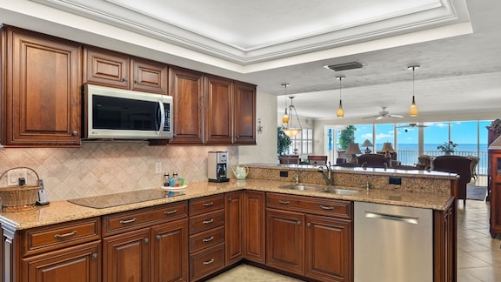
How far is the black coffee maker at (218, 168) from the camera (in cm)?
393.2
